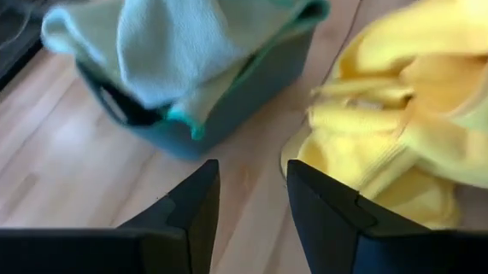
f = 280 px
Q: Can you confirm the jaws are lined up with the teal basket @ (244, 95) to within 0.8 centimetres? Write 1 for yes and 0 for no.
A: 0
Q: right shift needed to reach the yellow towels @ (405, 120)? Write 1 for yes and 0 for no.
A: 1
Q: what is distance of the yellow towels @ (405, 120) to the camera
A: About 18.7 centimetres
Q: Report the distance the teal basket @ (244, 95) lies ahead of the fingertips along the gripper's heading.
A: About 19.3 centimetres
